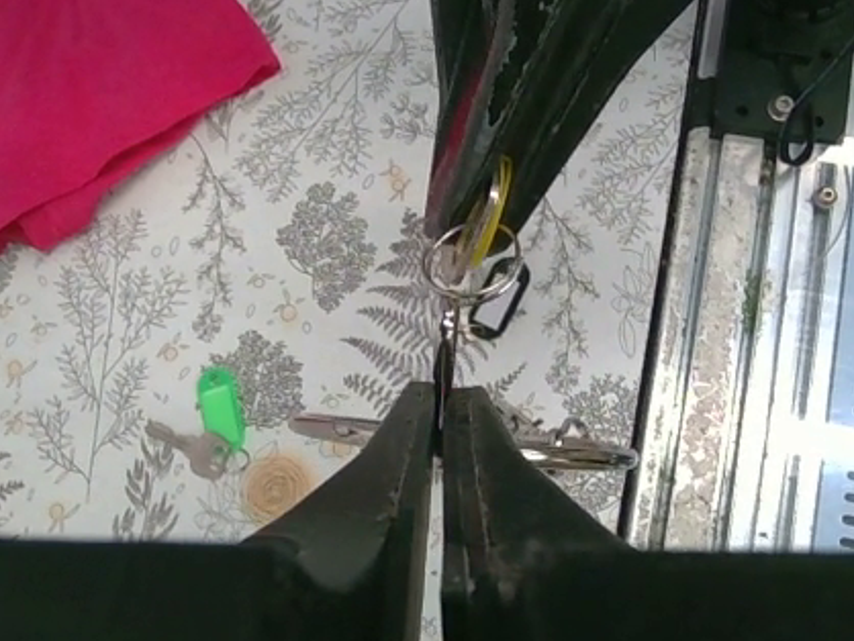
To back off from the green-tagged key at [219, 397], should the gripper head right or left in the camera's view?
right
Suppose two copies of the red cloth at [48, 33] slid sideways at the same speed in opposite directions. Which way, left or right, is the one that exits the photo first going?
left
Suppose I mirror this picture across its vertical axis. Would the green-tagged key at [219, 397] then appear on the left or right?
right
